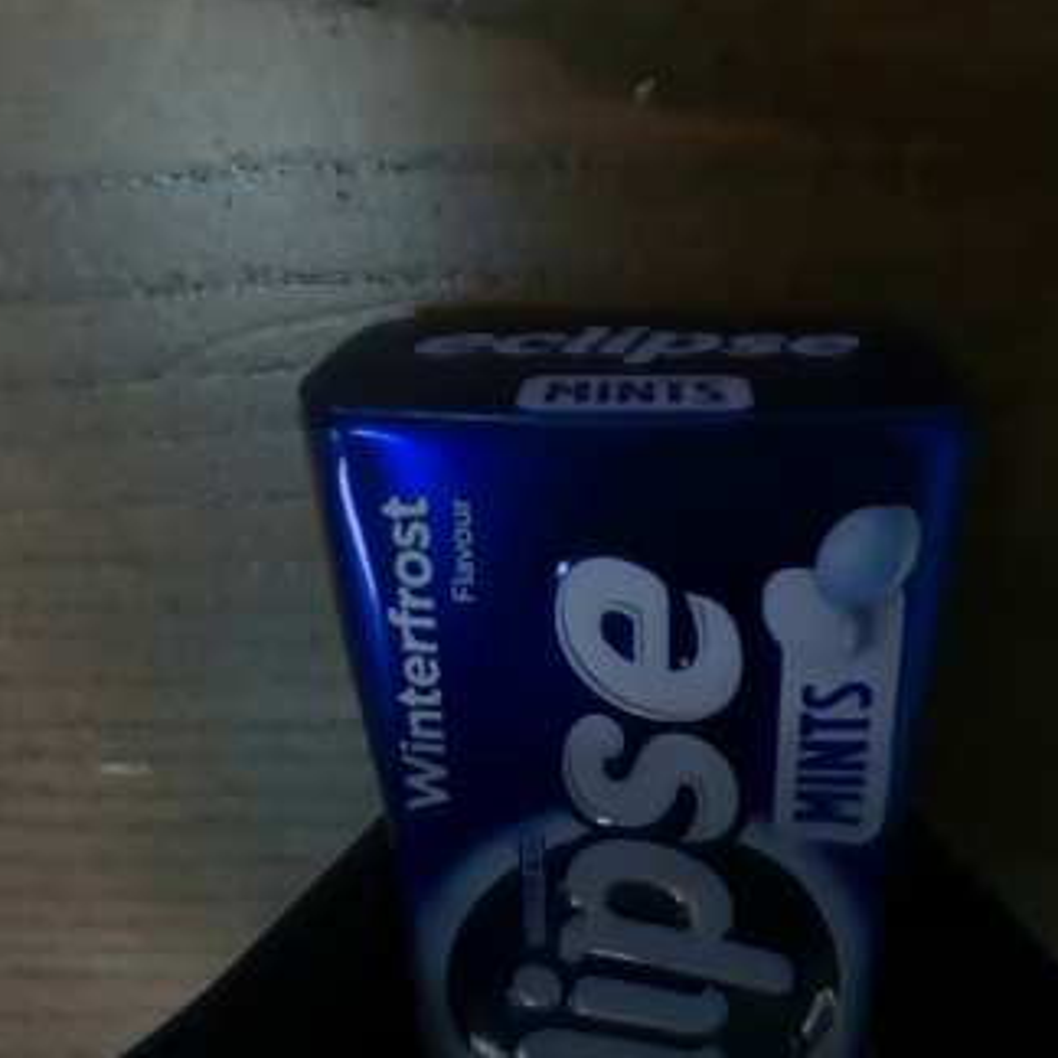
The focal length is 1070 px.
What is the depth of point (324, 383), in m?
0.06
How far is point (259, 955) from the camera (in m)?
0.06
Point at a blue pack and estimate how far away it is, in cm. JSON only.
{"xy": [644, 497], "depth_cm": 5.9}
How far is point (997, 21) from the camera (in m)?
0.07
